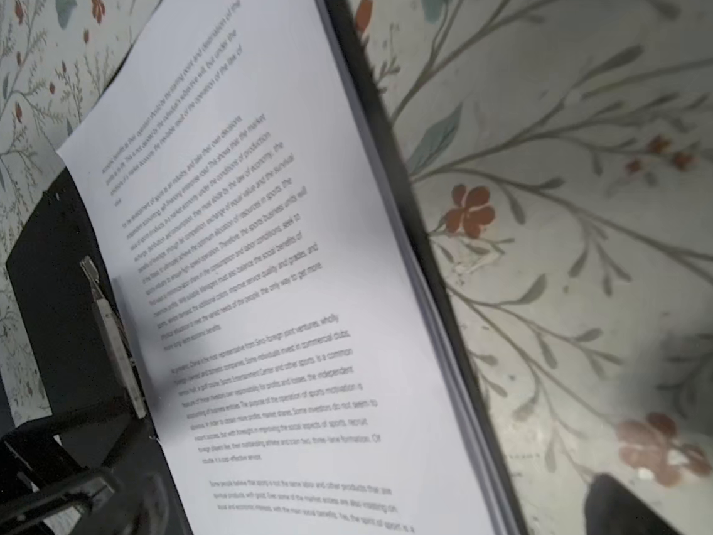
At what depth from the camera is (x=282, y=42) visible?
6.18 inches

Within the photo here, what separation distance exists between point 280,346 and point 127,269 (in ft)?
0.446

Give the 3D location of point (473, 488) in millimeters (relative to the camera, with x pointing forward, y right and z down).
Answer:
(142, 40, 69)

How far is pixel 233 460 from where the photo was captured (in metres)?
0.234

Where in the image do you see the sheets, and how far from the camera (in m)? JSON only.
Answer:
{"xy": [292, 315], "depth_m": 0.180}

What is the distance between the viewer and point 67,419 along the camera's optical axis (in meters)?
0.276

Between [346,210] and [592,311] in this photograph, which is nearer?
[592,311]

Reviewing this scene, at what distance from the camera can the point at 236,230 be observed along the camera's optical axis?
193 millimetres

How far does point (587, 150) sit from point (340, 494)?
0.157m

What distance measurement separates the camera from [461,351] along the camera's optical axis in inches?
5.30

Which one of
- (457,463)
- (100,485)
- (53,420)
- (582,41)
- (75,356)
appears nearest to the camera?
(582,41)

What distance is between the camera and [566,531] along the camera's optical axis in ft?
0.406

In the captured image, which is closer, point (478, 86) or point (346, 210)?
point (478, 86)

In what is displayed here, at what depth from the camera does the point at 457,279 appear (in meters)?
0.131

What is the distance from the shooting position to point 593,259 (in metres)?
0.105

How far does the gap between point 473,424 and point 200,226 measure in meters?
0.151

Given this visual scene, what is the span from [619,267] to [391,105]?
79mm

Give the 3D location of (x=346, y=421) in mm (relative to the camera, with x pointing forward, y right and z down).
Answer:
(172, -4, 58)
